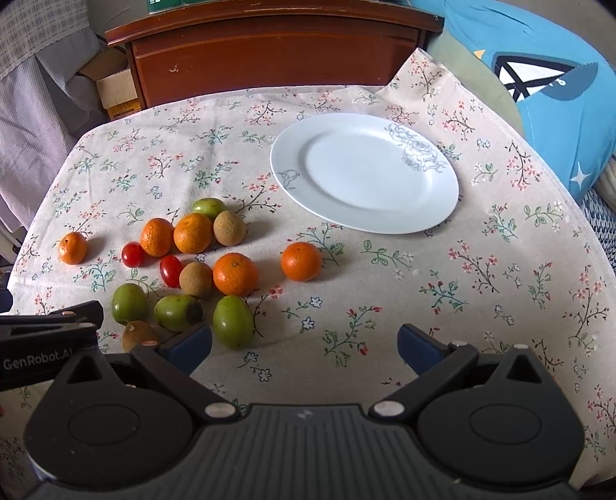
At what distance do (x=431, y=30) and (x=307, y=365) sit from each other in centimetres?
47.0

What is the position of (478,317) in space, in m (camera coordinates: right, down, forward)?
(0.144, 0.048, 0.203)

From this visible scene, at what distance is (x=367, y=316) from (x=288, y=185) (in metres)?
0.14

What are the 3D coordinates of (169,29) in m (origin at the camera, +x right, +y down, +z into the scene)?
(-0.183, -0.313, 0.263)

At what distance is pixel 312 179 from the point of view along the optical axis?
0.28m

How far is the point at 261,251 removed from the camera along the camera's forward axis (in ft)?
0.77

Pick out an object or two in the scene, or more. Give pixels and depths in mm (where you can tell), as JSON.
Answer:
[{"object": "white plate", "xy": [364, 173], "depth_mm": 292}, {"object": "blue cushion", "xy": [558, 96]}, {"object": "green fruit", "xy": [232, 321], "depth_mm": 176}, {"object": "dark wooden cabinet", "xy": [270, 50], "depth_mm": 334}]

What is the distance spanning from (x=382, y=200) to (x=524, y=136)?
177 mm

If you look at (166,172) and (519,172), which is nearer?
(519,172)

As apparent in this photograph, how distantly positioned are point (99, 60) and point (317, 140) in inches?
23.68

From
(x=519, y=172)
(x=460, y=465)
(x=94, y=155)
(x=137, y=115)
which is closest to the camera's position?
(x=460, y=465)

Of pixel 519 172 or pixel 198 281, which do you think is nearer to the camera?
pixel 198 281

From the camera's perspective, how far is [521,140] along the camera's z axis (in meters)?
0.22

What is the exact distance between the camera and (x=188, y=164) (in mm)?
297

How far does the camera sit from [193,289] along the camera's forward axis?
7.68 inches

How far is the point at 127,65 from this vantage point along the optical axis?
0.52m

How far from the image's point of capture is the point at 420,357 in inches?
4.03

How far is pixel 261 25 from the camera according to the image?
295 mm
